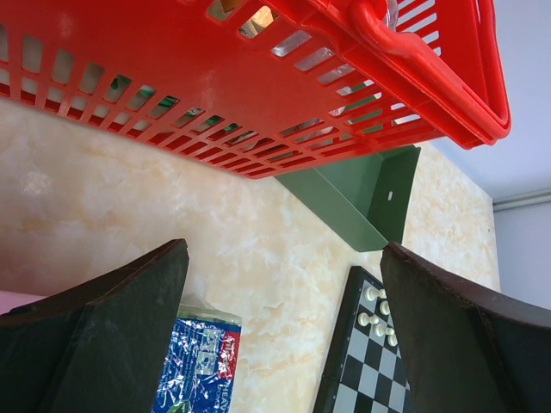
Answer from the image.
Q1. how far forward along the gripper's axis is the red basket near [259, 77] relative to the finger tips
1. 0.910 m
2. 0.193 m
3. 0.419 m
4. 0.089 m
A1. 4. 0.089 m

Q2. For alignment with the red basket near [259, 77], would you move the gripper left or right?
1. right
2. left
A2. 2. left

